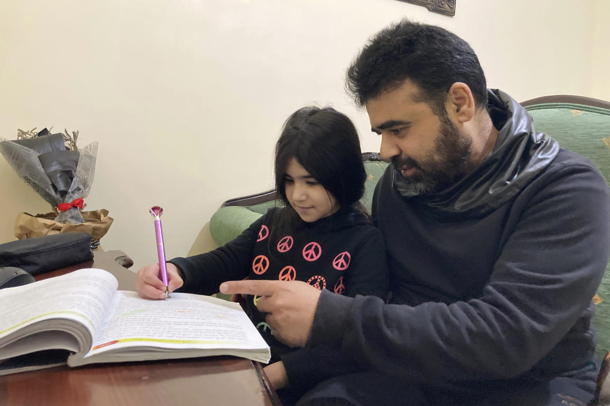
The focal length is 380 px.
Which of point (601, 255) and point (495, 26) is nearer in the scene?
point (601, 255)

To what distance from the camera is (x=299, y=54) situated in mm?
2109

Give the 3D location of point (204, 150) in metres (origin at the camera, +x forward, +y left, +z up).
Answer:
(1.93, 0.51, 0.27)

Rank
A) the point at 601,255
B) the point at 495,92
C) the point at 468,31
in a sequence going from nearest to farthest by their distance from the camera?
the point at 601,255 → the point at 495,92 → the point at 468,31

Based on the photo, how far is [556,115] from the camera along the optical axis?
109 centimetres

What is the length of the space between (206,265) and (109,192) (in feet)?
3.44

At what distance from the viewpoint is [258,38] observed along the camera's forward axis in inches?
78.4

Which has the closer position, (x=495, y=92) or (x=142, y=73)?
(x=495, y=92)

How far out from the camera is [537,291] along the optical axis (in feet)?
1.87

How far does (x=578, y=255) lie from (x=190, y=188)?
66.0 inches

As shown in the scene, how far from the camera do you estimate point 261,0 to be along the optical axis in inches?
77.4

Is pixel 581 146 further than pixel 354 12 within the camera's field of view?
No

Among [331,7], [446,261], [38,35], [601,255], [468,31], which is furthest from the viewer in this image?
[468,31]

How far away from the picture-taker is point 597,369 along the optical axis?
727 millimetres

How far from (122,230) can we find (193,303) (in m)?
1.32

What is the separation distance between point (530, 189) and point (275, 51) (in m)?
1.67

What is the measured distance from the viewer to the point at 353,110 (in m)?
2.27

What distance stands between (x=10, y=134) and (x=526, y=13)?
10.6ft

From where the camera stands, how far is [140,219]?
71.9 inches

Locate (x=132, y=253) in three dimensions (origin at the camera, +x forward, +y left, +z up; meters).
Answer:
(1.82, 0.83, -0.24)

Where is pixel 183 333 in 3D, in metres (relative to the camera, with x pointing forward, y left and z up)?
(0.51, 0.16, -0.17)

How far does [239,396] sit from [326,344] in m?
0.23

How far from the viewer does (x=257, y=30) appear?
198cm
